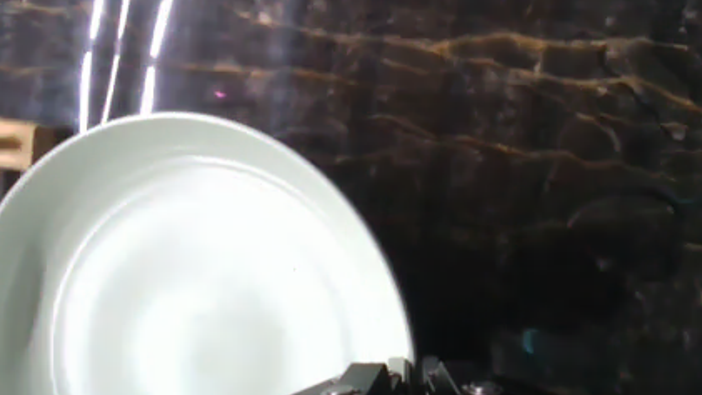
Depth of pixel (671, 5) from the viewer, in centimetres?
around 28.2 centimetres
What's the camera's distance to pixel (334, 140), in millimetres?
around 335 millimetres
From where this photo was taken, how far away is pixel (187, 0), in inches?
around 14.0 inches
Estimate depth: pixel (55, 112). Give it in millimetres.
around 385 millimetres
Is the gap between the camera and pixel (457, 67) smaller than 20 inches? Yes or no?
yes
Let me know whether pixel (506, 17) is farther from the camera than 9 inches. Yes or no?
yes
